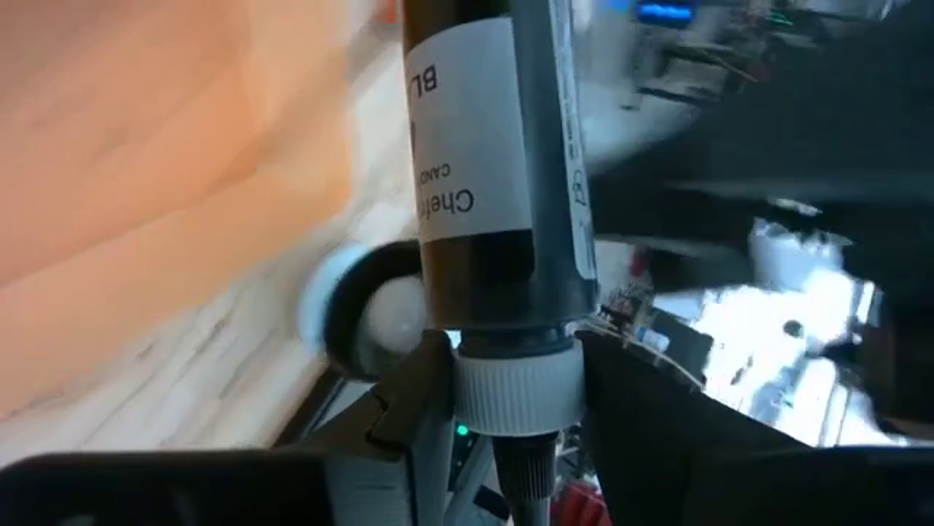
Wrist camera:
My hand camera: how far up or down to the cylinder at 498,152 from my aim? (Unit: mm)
Up 45 millimetres.
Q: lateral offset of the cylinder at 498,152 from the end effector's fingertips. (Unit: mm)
Left 5 millimetres.
